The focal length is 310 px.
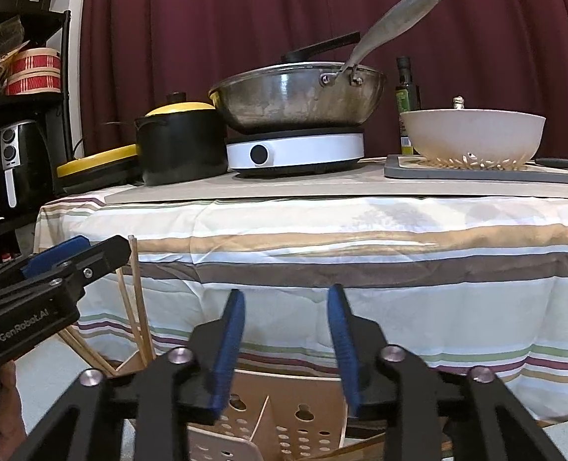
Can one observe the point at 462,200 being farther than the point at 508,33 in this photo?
No

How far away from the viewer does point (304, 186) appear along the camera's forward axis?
1.308ft

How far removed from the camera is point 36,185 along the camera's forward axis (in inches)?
29.31

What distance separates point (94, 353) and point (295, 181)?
33.8 centimetres

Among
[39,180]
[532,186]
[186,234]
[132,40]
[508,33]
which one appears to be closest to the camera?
[532,186]

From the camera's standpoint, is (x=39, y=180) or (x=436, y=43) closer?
(x=436, y=43)

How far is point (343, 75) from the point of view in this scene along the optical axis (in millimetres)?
378

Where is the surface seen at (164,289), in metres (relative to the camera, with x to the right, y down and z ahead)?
(-0.181, 0.090, 0.430)

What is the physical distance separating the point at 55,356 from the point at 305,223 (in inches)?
20.37

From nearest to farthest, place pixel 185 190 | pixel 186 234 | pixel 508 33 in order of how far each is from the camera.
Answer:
pixel 186 234 → pixel 185 190 → pixel 508 33

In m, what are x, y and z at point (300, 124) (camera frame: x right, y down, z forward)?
(0.024, -0.157, 0.432)

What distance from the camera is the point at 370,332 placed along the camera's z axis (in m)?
0.091

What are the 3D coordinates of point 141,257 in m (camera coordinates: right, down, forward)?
(-0.217, 0.042, 0.425)

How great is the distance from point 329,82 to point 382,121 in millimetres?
405

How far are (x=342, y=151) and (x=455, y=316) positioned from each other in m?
0.296

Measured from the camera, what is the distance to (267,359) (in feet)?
1.291

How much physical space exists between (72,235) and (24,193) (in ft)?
1.477

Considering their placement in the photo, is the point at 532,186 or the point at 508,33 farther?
the point at 508,33

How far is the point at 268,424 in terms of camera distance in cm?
21.4

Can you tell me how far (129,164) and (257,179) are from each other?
0.385m

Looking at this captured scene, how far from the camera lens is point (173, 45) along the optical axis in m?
0.835

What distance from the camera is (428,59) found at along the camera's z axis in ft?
2.107

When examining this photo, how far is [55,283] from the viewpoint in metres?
0.110
